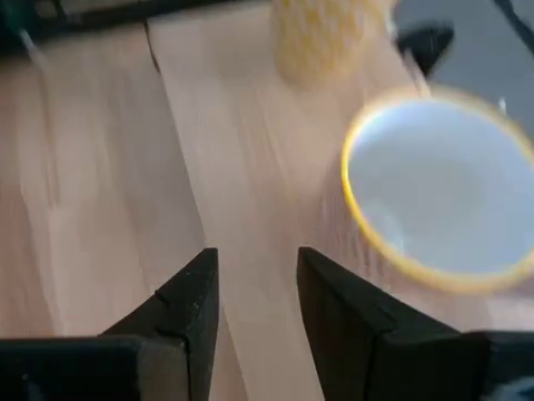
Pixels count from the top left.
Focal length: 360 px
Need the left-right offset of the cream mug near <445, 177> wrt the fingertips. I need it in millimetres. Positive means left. -95
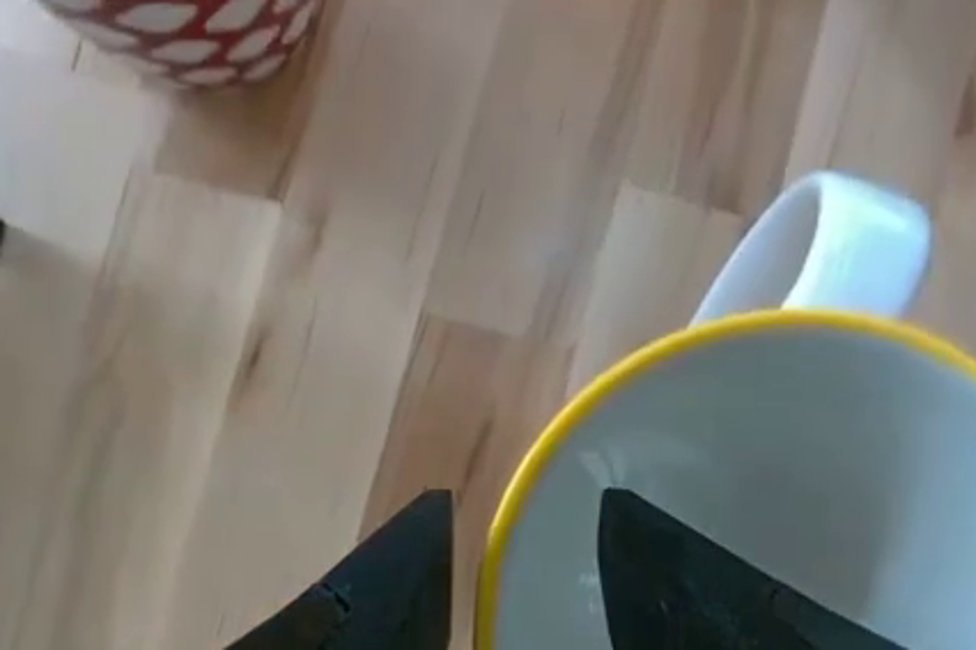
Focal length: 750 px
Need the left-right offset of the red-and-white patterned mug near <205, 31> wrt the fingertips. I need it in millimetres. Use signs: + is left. 69
